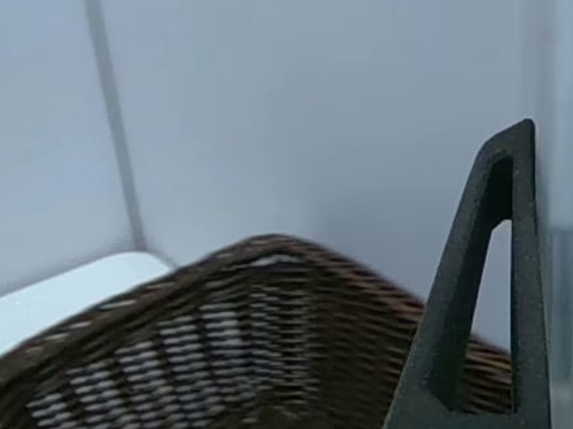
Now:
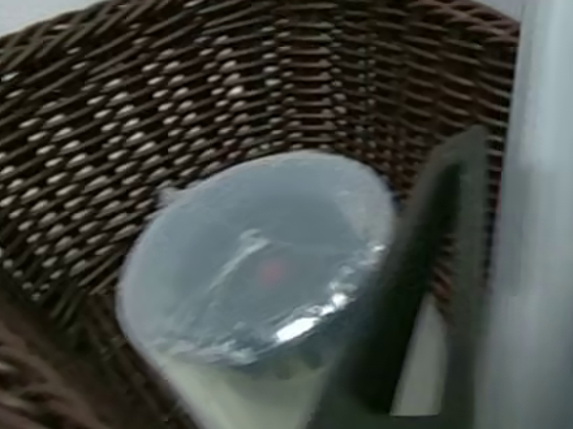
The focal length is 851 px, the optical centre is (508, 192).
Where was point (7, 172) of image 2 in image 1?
[62, 417]
